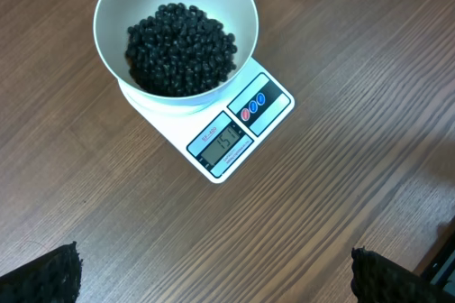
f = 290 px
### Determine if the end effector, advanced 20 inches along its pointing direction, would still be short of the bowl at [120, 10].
no

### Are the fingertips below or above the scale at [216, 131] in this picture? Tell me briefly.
In the picture, the fingertips are below the scale at [216, 131].

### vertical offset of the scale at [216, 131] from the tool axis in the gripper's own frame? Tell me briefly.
The gripper should go 2.2 inches down.

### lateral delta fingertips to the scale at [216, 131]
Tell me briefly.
0.3 inches left, more or less.

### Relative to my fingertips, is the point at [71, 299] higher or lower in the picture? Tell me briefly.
The point at [71, 299] is lower in the picture.

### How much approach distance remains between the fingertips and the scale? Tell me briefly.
Around 10.6 inches to go.

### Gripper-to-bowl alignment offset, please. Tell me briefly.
Move the gripper 4.4 inches left and 3.1 inches up.

